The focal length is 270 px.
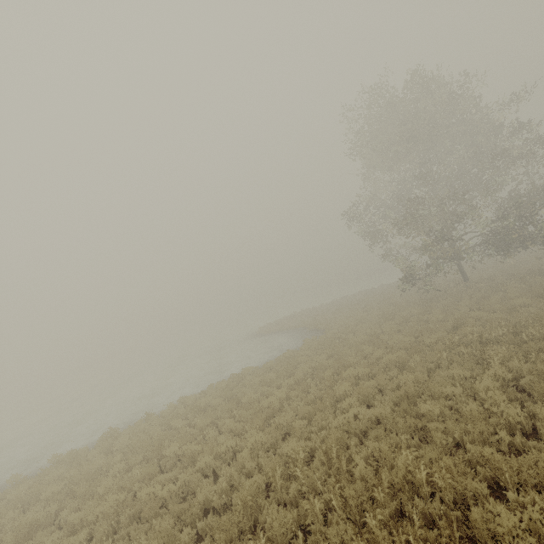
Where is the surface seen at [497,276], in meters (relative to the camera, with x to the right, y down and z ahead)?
(17.67, 0.37, 21.30)

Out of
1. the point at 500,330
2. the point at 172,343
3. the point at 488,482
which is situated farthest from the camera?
the point at 172,343

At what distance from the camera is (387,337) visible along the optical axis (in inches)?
615

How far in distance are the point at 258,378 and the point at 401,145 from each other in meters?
20.2

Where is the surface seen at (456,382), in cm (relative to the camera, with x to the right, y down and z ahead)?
(600, 359, 887)

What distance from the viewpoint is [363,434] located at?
26.5 feet

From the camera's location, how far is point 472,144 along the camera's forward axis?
66.8 ft

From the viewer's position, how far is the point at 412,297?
2412cm

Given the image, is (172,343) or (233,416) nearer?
(233,416)

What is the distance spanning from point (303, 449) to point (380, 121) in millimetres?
23441

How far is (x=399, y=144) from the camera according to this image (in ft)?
68.7

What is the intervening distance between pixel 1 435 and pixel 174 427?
2305 cm

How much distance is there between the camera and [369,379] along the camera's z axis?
11.4 metres

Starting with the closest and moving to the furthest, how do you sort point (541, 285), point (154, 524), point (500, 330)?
point (154, 524) → point (500, 330) → point (541, 285)

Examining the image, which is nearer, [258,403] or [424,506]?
[424,506]

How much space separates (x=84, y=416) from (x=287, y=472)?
21.7 meters

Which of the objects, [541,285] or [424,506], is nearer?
[424,506]

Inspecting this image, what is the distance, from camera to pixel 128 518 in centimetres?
729

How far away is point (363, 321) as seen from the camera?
69.3 ft
